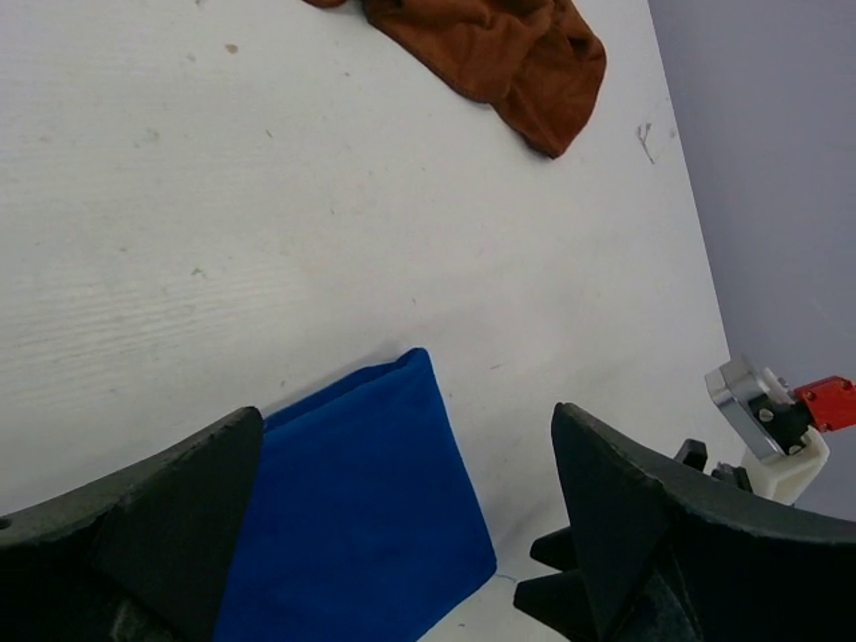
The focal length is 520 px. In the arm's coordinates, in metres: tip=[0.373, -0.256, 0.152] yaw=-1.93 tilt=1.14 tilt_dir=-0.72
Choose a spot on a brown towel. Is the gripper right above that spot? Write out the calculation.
Brown towel: pixel (524, 56)
Spot straight below the gripper: (242, 413)
Offset right in the image ≈ 0.181 m
Offset up in the image ≈ 0.266 m
Image right, in the arm's axes = (cos(yaw), sin(yaw)) = (cos(-1.93), sin(-1.93)) = (-0.352, -0.936)
Image up, in the arm's axes = (-sin(yaw), cos(yaw)) = (0.936, -0.352)
Move = offset right × image right + offset up × image up = 0.181 × (-0.352, -0.936) + 0.266 × (0.936, -0.352) = (0.185, -0.263) m
Goal = tip + move = (0.373, -0.256) + (0.185, -0.263) = (0.558, -0.519) m
Length of the move = √(0.185² + (-0.263)²) = 0.322 m
Lined up (within 0.02 m)? 0.322 ≥ 0.02, so no
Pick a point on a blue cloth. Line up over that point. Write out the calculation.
Blue cloth: pixel (364, 542)
Spot straight below the gripper: (242, 413)
Offset right in the image ≈ 0.064 m
Offset up in the image ≈ -0.067 m
Image right, in the arm's axes = (cos(yaw), sin(yaw)) = (cos(-1.93), sin(-1.93)) = (-0.352, -0.936)
Image up, in the arm's axes = (-sin(yaw), cos(yaw)) = (0.936, -0.352)
Move = offset right × image right + offset up × image up = 0.064 × (-0.352, -0.936) + (-0.067) × (0.936, -0.352) = (-0.085, -0.036) m
Goal = tip + move = (0.373, -0.256) + (-0.085, -0.036) = (0.288, -0.292) m
Length of the move = √((-0.085)² + (-0.036)²) = 0.092 m
Lined up before moving (within 0.02 m)? 0.092 ≥ 0.02, so no
